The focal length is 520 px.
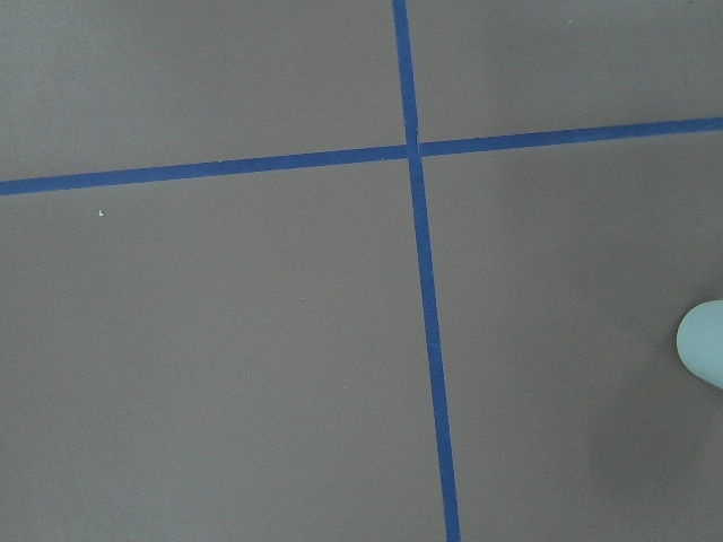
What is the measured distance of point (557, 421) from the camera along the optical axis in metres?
0.376

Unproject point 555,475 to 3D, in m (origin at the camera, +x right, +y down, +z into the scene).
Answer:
(0.139, 0.145, 0.375)

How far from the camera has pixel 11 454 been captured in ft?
1.201

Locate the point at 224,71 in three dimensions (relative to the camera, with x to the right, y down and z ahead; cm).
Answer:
(-9.8, -14.4, 37.4)

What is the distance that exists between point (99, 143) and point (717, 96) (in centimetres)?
44.8

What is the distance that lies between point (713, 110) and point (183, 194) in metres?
0.389

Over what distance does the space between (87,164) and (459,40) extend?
27.9 centimetres

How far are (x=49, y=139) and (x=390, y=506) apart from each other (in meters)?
0.355

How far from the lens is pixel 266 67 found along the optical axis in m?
0.374

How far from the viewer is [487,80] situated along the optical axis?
0.378m

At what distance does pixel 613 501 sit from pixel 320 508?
0.692 ft

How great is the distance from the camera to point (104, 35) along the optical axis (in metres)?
0.372

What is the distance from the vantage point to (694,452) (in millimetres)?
378

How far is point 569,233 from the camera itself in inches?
14.88

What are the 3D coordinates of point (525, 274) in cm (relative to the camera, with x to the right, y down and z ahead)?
(11.8, 0.1, 37.7)

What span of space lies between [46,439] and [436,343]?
11.13 inches

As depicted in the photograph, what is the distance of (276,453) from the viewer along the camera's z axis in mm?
371

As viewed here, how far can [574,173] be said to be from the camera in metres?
0.379
